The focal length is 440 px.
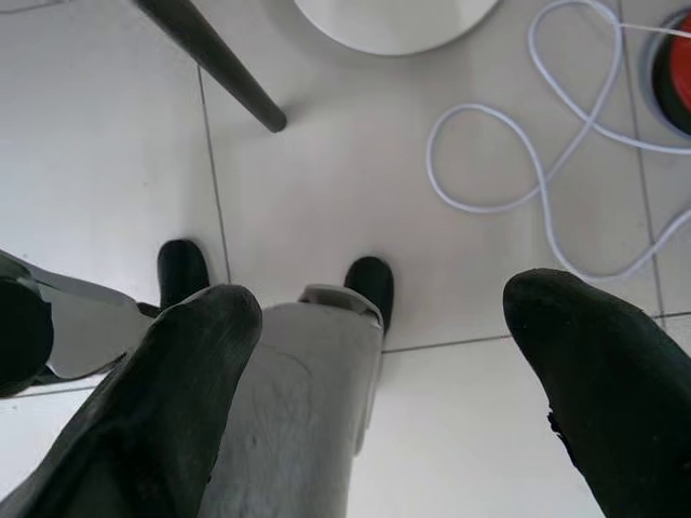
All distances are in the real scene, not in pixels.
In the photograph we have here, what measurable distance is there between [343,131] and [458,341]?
0.33 m

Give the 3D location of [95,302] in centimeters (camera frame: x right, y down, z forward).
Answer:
(-23.0, 4.5, 39.9)

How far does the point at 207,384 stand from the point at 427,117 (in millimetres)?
586

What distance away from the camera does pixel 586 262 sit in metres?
0.59

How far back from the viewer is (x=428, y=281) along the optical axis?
2.002ft

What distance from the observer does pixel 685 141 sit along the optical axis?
576 millimetres

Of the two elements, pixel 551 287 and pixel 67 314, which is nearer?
pixel 551 287

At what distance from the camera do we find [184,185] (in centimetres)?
63.2

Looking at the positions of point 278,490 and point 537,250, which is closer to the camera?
point 278,490

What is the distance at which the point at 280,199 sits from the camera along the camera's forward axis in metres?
0.62

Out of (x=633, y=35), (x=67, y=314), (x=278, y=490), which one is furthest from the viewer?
(x=633, y=35)

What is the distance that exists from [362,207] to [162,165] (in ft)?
0.98

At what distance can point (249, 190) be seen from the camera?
2.065 ft

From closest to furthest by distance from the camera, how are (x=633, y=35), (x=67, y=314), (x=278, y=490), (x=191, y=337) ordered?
(x=191, y=337)
(x=278, y=490)
(x=67, y=314)
(x=633, y=35)

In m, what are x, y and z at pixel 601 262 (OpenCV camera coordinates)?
(0.351, 0.012, 0.593)

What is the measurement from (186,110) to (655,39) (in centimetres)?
64.9

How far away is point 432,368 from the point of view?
61.5 centimetres

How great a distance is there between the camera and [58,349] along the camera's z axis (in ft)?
1.15

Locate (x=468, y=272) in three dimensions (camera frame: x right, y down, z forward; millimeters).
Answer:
(170, 26, 606)

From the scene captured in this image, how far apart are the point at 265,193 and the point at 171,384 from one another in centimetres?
58.1

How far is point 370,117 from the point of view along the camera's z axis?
0.61 metres

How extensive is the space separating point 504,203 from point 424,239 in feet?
0.39

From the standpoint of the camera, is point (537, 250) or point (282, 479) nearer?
point (282, 479)
